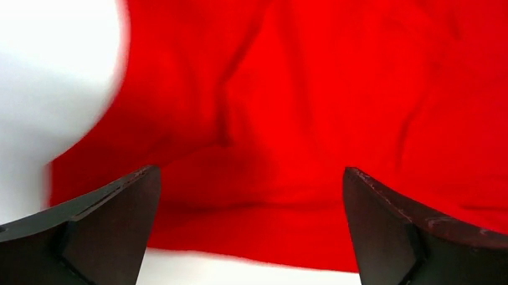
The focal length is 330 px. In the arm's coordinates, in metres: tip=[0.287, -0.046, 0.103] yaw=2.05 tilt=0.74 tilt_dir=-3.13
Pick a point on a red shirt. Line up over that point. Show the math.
Red shirt: pixel (334, 83)
Going straight down, the gripper lands at: (206, 133)
Error right in the picture: about 0.099 m
Error up in the picture: about 0.031 m
Picture right, in the arm's axes = (cos(yaw), sin(yaw)) = (cos(2.05), sin(2.05)) = (-0.461, 0.887)
Picture up, in the arm's axes = (-sin(yaw), cos(yaw)) = (-0.887, -0.461)
Move = error right * picture right + error up * picture up = 0.099 * (-0.461, 0.887) + 0.031 * (-0.887, -0.461) = (-0.073, 0.074) m
Goal = tip + move = (0.287, -0.046) + (-0.073, 0.074) = (0.214, 0.028) m
Distance to move = sqrt((-0.073)^2 + 0.074^2) = 0.104 m
Lined up before moving (within 0.02 m)? 0.104 >= 0.02, so no
